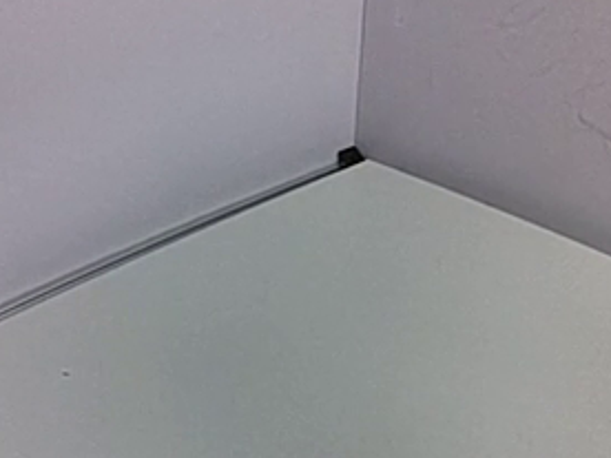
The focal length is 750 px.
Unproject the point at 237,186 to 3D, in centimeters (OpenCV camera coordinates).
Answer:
(-7.4, -4.6, 82.4)

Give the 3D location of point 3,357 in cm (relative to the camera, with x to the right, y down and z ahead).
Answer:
(-23.3, 9.4, 54.2)

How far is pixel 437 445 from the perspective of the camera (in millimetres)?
468

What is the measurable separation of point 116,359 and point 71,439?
0.09m

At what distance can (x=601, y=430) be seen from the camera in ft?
1.58

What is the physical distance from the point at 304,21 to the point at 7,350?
1.553 ft

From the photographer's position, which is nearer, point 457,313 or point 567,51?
point 457,313

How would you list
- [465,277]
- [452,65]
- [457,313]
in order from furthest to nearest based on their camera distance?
1. [452,65]
2. [465,277]
3. [457,313]

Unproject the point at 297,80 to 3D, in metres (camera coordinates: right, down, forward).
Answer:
(-0.009, -0.166, 0.837)

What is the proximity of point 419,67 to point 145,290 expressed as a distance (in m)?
0.42

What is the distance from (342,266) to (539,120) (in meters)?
0.27

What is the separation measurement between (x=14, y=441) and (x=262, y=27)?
48.8 centimetres

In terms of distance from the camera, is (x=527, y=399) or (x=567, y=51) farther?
(x=567, y=51)

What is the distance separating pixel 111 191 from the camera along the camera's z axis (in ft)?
2.30

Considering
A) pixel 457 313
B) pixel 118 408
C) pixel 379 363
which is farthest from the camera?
pixel 457 313

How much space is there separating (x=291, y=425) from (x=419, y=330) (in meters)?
0.15

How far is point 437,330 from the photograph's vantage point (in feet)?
1.91

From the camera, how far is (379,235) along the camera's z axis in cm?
72.5

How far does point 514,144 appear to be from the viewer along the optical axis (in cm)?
79.0

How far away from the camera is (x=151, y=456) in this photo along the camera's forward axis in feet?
1.50

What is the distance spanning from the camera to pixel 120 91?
2.198 feet

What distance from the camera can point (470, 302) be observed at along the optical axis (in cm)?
62.2

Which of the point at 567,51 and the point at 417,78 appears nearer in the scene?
the point at 567,51
